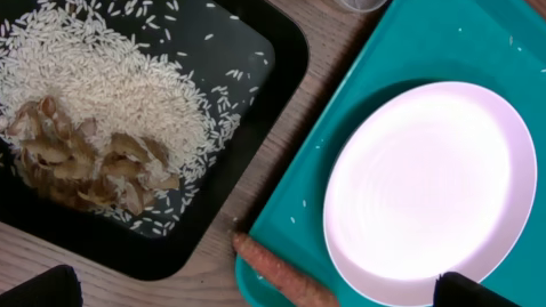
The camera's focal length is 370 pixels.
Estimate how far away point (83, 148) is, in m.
0.23
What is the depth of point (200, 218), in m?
0.26
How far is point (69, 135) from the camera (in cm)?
23.3
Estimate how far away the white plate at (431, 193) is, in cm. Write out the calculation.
Actual size ≈ 18.2 cm
Edge pixels: (327, 241), (532, 143)
Size in pixels = √((532 − 327)² + (241 − 143)²) = 227 px
Distance from the camera = focal length × actual size ÷ size in pixels = 370 × 18.2 ÷ 227 = 29.7 cm
